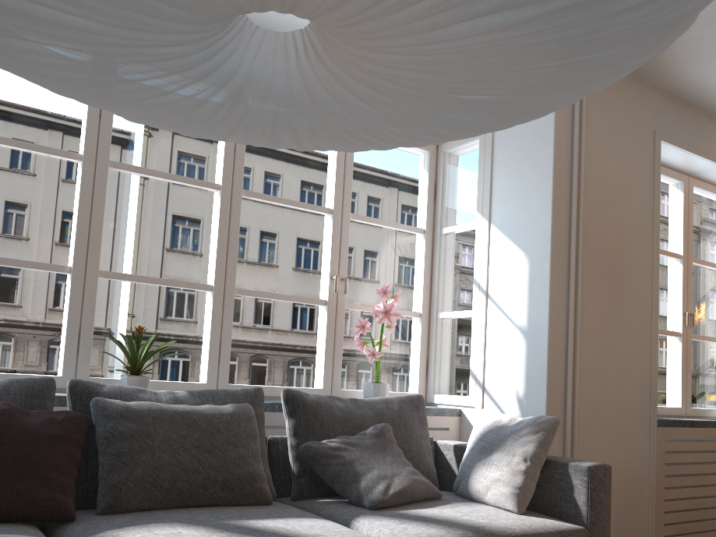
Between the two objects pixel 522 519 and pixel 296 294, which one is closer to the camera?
pixel 522 519

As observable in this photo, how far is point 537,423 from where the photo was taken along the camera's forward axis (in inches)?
116

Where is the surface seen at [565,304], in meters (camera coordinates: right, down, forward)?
(1.09, 0.19, 3.62)

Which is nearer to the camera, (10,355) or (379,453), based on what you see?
(379,453)

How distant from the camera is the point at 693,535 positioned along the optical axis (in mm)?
4071

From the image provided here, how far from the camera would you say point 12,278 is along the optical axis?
52.4 m

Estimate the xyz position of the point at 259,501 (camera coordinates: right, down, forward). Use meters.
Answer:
(-0.38, 0.89, 2.59)

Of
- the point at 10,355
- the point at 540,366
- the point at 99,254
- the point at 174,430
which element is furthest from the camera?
the point at 10,355

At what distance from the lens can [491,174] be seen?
405 centimetres

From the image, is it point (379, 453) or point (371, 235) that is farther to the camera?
point (371, 235)

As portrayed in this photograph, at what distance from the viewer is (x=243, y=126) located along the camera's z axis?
146 centimetres

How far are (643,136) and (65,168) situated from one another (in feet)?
184

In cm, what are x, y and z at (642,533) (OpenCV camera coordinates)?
(161, 150, 381)

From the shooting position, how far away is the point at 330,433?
303 centimetres

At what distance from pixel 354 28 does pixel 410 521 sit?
1.93m

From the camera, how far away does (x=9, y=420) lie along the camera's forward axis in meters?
2.27

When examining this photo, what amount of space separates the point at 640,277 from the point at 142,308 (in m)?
51.4

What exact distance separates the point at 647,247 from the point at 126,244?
25.3 m

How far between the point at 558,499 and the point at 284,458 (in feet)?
3.91

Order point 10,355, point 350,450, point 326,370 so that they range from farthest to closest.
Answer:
point 10,355
point 326,370
point 350,450

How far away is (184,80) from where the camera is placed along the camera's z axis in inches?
49.7

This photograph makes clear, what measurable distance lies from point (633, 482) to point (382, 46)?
3473mm

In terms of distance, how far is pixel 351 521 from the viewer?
98.7 inches
